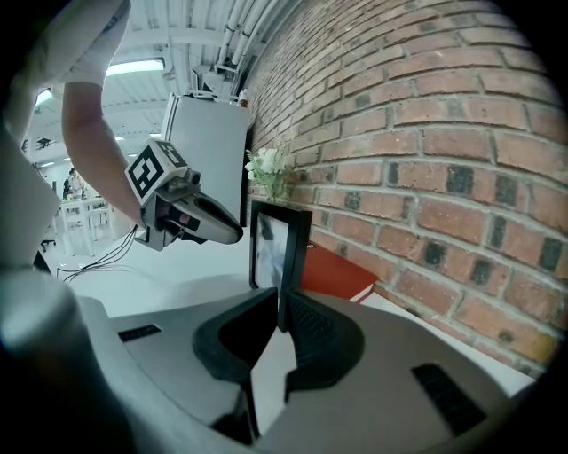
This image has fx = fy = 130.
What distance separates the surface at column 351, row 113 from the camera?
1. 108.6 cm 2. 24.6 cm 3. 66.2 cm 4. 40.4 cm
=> 2.
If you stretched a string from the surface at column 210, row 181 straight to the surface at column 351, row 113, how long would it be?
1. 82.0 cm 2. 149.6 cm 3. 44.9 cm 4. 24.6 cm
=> 1.
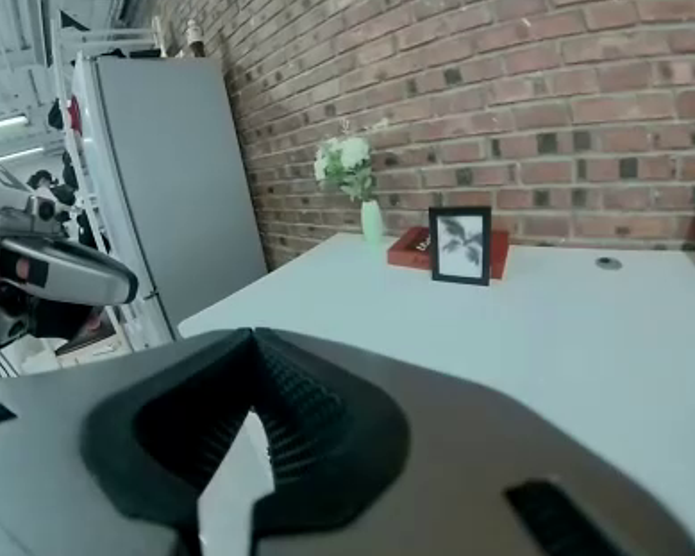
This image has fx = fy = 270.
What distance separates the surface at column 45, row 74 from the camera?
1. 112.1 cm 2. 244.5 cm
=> 1.
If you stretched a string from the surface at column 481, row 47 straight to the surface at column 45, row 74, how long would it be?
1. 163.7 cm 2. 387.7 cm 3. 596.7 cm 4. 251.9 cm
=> 2.
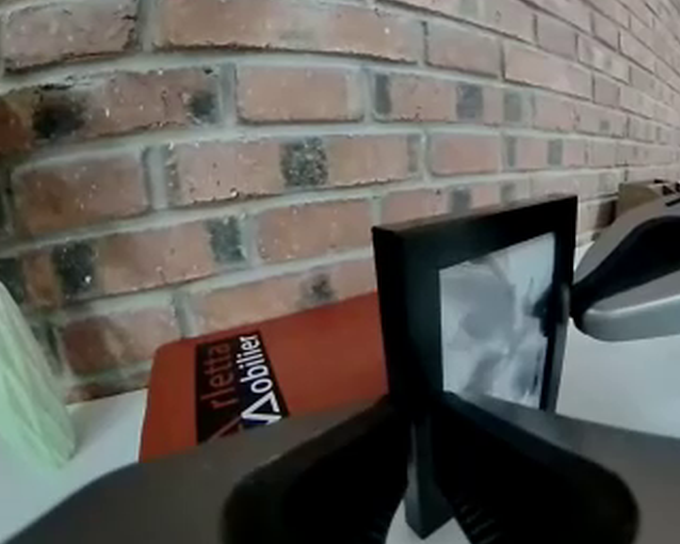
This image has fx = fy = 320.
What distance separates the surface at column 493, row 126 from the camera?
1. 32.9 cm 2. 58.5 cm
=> 1.
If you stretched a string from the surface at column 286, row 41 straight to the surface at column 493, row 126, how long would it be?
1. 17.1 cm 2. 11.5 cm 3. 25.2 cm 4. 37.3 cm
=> 3.
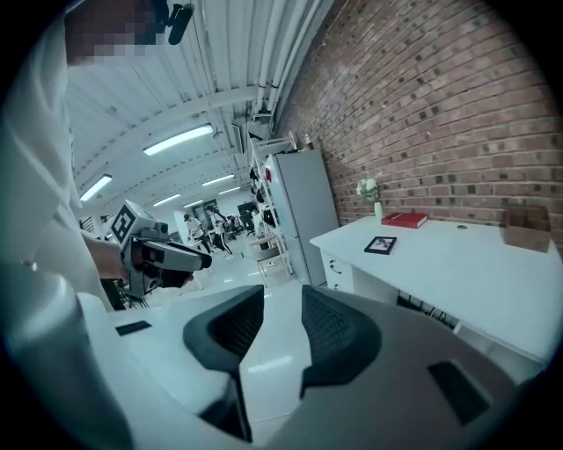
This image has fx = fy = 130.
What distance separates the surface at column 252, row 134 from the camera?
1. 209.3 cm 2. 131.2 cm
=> 1.
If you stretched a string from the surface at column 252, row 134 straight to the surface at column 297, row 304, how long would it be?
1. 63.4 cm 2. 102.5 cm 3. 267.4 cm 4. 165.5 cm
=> 3.
